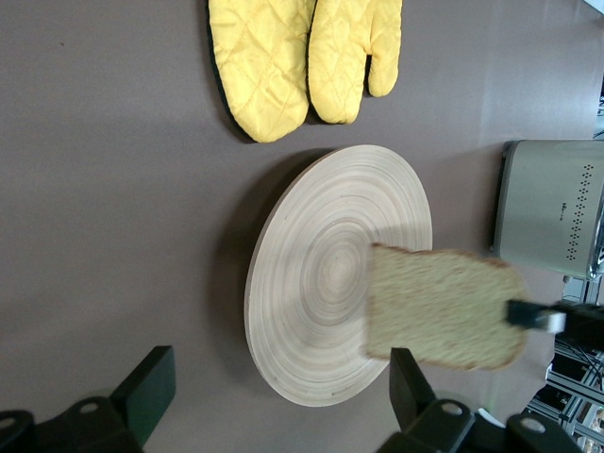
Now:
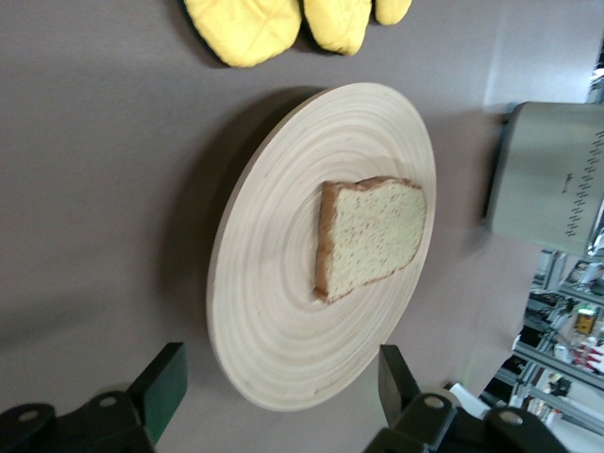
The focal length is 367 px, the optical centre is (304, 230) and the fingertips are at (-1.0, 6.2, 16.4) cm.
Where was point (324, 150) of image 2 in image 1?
[331, 196]
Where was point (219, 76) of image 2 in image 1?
[251, 149]
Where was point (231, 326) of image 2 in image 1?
[262, 332]
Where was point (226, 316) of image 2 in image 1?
[258, 324]
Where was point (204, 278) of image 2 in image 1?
[241, 296]
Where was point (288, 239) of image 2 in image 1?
[305, 265]
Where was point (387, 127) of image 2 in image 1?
[382, 175]
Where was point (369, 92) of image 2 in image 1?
[364, 151]
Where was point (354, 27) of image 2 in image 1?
[350, 104]
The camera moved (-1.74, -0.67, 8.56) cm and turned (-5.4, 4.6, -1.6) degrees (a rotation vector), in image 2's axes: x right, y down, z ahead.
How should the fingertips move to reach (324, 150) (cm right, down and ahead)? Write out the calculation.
Same point in image 1: (331, 196)
Lens distortion: small
Corrected for the turn = (331, 196) rotated by (5.4, -4.6, 1.6) degrees = (303, 161)
Disparity in x = 303 − 324 = -21 px
Pixels from centre = 303 − 304 = -1 px
Depth = (focal length × move right − pixels from centre × move ahead) ÷ disparity = (367 × (-1.74) − (-1) × 8.56) ÷ (-21) = (-638.58 − (-8.56)) ÷ (-21) = -630.02 ÷ (-21) = 30.0 cm
Right of the camera = (x − centre x) × depth ÷ focal length = (324 − 304) × 30.0 ÷ 367 = 1.6 cm
Down from the camera = (y − centre y) × depth ÷ focal length = (150 − 230) × 30.0 ÷ 367 = -6.5 cm
From the fingertips = (right, down, depth) − fingertips = (1.6, -6.5, 30.0) − (-1.0, 6.2, 16.4) = (2.6, -12.7, 13.6) cm
Between the fingers? no
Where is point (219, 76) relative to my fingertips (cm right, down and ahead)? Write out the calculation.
Same point in image 1: (251, 149)
Lens distortion: small
Corrected for the turn = (251, 149) rotated by (5.4, -4.6, 1.6) degrees = (222, 108)
Disparity in y = 108 − 76 = 32 px
Pixels from centre = 108 − 230 = -122 px
Depth = (focal length × move down − pixels from centre × move ahead) ÷ disparity = (367 × (-0.67) − (-122) × 8.56) ÷ 32 = (-245.89 − (-1044.32)) ÷ 32 = 798.43 ÷ 32 = 25.0 cm
Right of the camera = (x − centre x) × depth ÷ focal length = (219 − 304) × 25.0 ÷ 367 = -5.8 cm
Down from the camera = (y − centre y) × depth ÷ focal length = (76 − 230) × 25.0 ÷ 367 = -10.5 cm
From the fingertips = (right, down, depth) − fingertips = (-5.8, -10.5, 25.0) − (-1.0, 6.2, 16.4) = (-4.8, -16.7, 8.6) cm
Between the fingers? no
